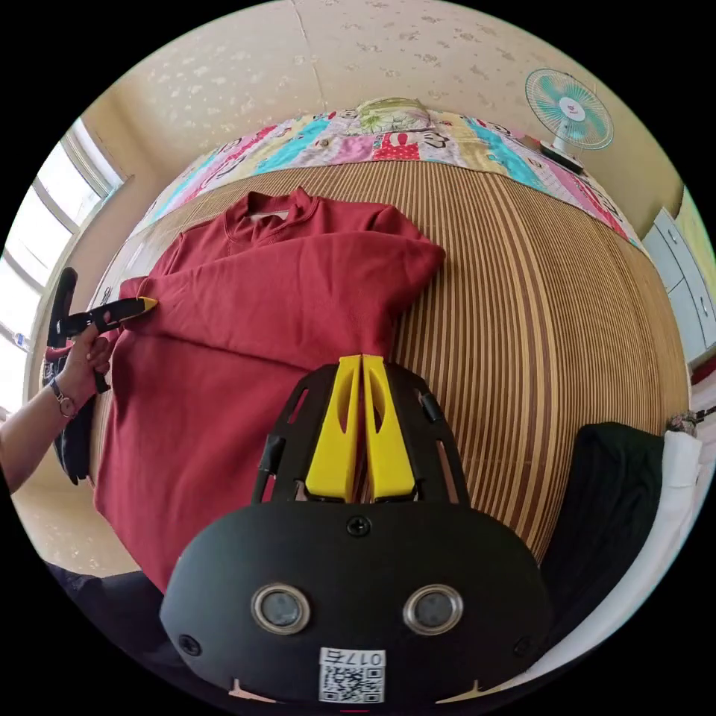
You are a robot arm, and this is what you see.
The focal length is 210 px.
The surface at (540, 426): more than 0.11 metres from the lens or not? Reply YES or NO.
YES
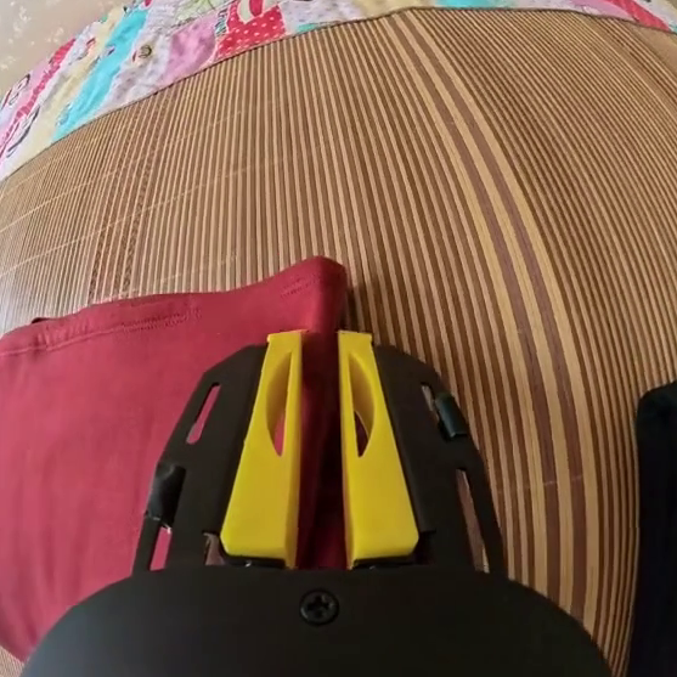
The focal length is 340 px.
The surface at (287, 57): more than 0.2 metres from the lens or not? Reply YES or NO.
YES
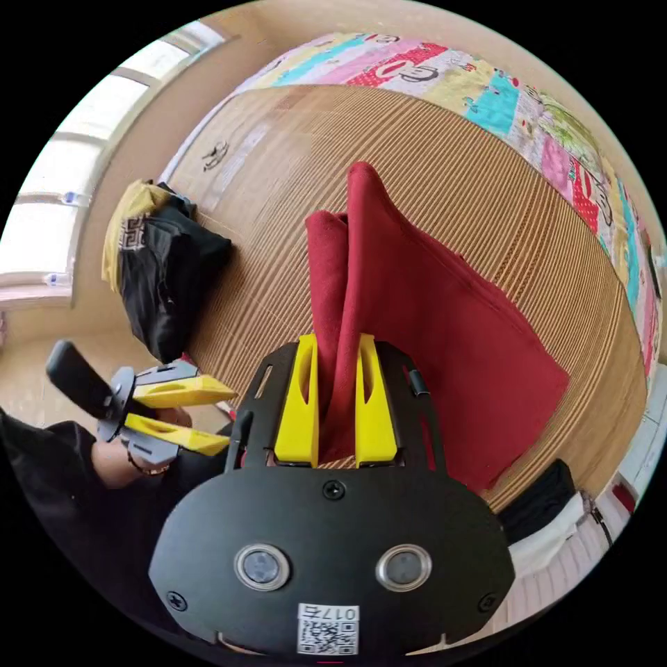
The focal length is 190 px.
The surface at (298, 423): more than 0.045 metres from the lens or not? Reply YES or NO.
YES
